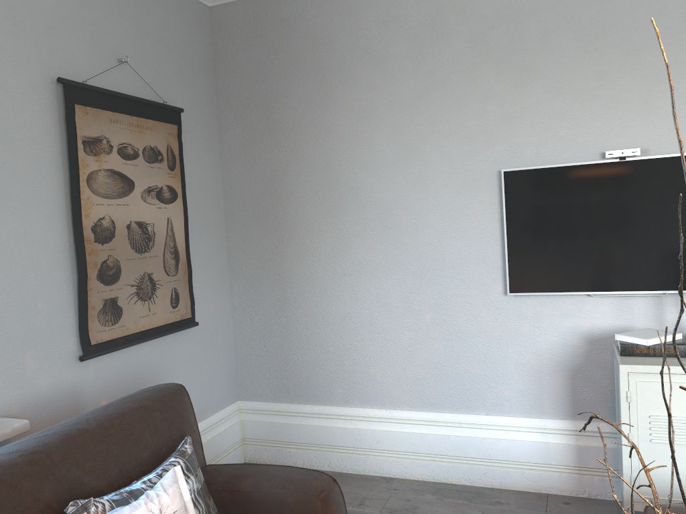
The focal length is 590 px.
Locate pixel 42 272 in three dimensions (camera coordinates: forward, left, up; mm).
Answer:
(2279, 1153, -75)

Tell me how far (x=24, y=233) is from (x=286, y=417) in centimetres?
178

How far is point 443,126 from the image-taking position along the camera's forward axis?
2.97 m

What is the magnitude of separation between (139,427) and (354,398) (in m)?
1.57

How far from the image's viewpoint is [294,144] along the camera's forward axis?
10.7ft

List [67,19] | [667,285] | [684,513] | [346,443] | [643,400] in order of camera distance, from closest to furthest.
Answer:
[684,513], [643,400], [67,19], [667,285], [346,443]

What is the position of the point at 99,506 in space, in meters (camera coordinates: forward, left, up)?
(1.52, 0.62, -0.65)

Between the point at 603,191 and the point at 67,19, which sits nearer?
the point at 67,19

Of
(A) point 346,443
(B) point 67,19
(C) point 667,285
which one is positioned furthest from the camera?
(A) point 346,443

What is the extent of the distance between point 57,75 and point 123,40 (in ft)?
1.54

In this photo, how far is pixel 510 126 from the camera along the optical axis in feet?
9.36

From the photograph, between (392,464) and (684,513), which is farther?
(392,464)

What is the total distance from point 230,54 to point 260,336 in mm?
1622

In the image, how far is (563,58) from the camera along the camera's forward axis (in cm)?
275

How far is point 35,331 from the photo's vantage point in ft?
7.35

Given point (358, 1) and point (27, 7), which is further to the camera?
point (358, 1)

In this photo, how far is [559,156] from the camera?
278 cm

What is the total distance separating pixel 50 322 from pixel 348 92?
71.5 inches

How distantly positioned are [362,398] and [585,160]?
166 centimetres

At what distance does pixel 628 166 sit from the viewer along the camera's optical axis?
8.68 feet

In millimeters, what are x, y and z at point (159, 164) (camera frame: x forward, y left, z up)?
(2885, 890, 429)

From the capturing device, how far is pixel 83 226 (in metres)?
2.42

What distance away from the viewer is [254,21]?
10.9ft
